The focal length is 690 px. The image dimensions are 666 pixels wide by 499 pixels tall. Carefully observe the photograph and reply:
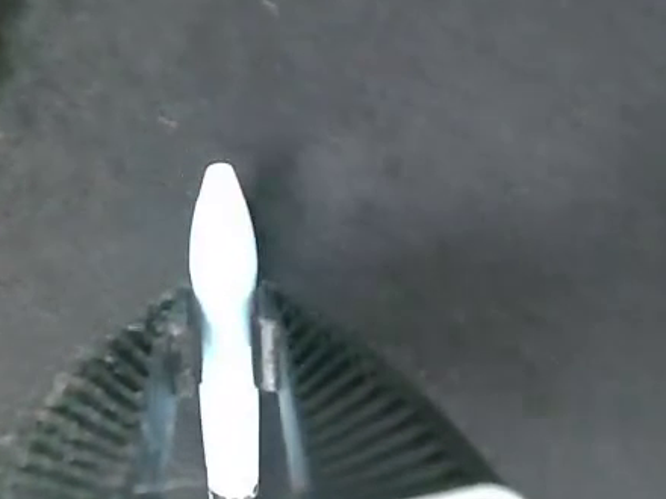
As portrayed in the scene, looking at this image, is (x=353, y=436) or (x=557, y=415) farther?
(x=557, y=415)

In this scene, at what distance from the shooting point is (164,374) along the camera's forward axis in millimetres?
107

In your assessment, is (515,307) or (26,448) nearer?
(26,448)

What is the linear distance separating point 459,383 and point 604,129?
0.189ft

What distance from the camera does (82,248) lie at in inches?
5.02

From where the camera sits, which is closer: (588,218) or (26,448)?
(26,448)

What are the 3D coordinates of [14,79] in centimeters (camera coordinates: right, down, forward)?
(-5.4, -2.9, 11.1)

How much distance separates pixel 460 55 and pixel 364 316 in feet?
0.173

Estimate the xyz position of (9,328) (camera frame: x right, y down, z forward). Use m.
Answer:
(-0.066, 0.016, 0.137)

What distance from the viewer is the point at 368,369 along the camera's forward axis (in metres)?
0.109

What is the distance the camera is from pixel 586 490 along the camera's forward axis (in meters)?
0.159

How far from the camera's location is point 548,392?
0.475 feet

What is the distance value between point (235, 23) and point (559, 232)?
6.7 cm

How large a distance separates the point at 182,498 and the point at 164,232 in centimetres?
7.4

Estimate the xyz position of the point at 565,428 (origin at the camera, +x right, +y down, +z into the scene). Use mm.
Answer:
(48, 37, 150)

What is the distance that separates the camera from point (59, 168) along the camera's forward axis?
11.9 cm

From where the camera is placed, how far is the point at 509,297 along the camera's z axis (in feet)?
0.436

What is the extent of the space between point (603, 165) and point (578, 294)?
0.026 meters

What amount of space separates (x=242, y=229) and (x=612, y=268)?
67 mm

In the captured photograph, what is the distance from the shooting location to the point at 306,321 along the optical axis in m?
0.120

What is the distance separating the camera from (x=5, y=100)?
0.112m
